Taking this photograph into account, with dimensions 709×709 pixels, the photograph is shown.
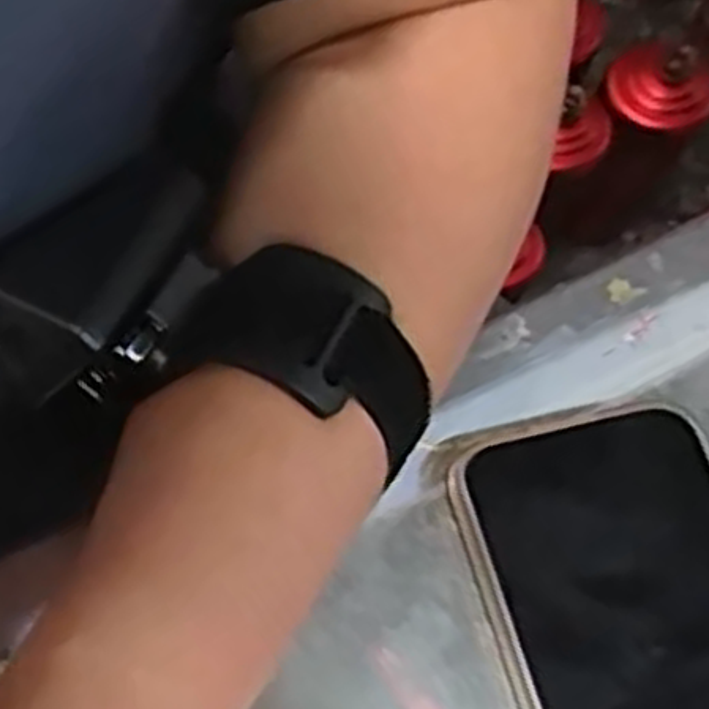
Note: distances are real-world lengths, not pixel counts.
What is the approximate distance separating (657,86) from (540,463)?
24.83 inches

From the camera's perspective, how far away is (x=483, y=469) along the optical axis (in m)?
0.320

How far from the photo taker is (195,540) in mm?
204

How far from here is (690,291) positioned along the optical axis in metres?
0.366

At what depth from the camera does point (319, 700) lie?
29.8 centimetres

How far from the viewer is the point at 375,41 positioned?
29.1 centimetres

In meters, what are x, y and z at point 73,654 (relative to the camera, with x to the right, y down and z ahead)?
(-0.050, 0.054, 0.184)

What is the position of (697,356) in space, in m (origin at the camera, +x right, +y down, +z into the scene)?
(0.102, 0.003, 0.361)

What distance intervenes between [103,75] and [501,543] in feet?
0.542

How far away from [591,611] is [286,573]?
12.3cm

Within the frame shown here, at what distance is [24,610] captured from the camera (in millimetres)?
284

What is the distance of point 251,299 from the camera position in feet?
0.819

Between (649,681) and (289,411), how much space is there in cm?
13.9

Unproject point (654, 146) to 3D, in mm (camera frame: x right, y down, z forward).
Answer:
(258, -178, 1079)

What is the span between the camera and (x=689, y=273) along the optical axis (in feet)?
1.201

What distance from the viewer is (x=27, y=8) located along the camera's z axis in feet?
0.707
